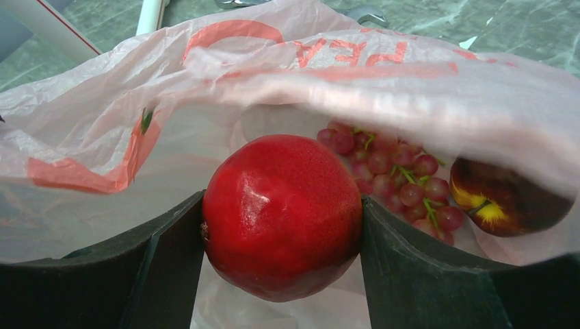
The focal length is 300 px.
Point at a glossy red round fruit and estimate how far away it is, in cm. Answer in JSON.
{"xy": [282, 205], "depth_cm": 10.8}
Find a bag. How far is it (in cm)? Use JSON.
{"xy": [122, 130], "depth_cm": 14.2}
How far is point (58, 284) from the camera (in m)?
0.052
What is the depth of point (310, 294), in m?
0.122
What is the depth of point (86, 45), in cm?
25.5
